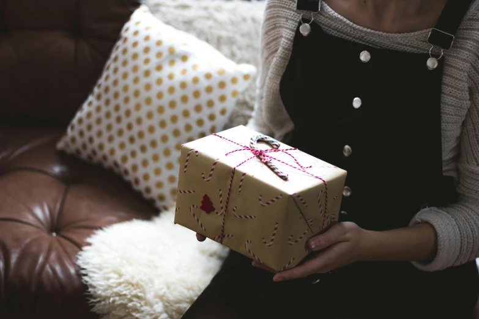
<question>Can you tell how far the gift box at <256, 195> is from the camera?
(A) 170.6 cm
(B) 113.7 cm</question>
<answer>B</answer>
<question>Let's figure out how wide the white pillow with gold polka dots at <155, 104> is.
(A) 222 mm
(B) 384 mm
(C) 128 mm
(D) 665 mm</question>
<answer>B</answer>
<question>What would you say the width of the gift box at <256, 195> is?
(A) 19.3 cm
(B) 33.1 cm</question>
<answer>A</answer>
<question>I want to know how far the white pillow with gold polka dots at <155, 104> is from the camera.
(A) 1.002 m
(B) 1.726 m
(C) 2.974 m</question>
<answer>B</answer>
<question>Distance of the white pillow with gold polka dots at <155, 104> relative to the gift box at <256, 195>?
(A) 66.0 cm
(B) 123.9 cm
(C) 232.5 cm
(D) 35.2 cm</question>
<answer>A</answer>
